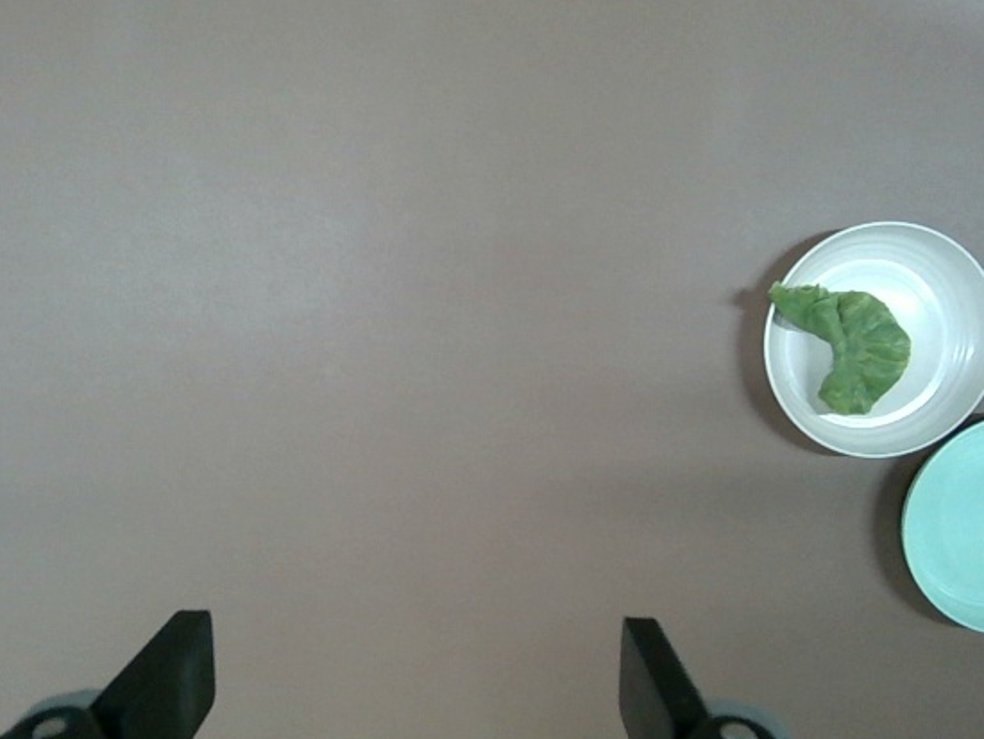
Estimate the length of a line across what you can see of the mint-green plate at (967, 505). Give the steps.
Actual span ~ 17.5 cm
Edges: (965, 430), (965, 625)
Apparent span = 625 - 430 = 195 px
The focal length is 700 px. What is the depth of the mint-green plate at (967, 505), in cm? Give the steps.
Depth = focal length * actual span / apparent span = 700 * 17.5 / 195 = 62.8 cm
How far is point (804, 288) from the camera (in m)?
0.578
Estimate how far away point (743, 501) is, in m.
0.617
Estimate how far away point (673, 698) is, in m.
0.117
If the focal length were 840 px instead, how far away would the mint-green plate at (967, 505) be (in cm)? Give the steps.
Depth = focal length * actual span / apparent span = 840 * 17.5 / 195 = 75.4 cm
